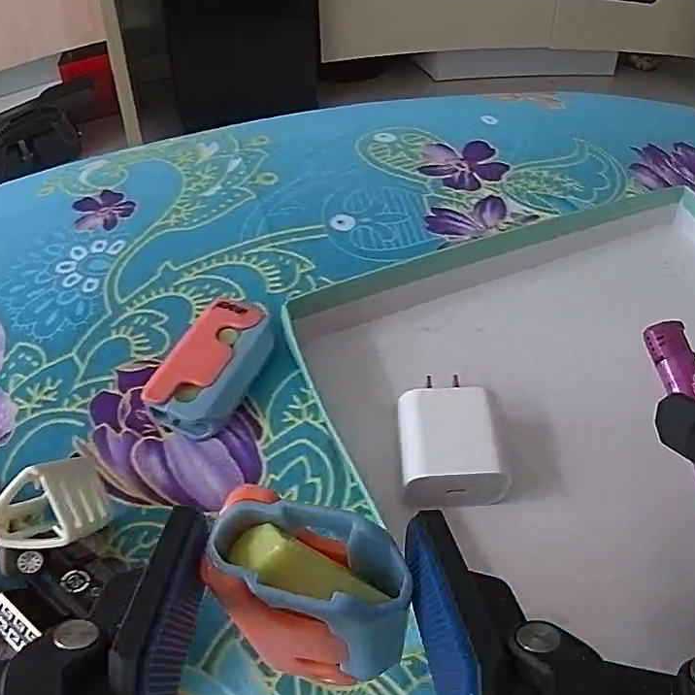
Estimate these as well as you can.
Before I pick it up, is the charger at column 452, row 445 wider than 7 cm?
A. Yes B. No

B

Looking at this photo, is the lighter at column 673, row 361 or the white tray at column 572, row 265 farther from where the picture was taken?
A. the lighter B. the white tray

B

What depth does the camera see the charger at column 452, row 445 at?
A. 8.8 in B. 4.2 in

A

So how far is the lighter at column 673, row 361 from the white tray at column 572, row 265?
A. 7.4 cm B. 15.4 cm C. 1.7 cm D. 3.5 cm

B

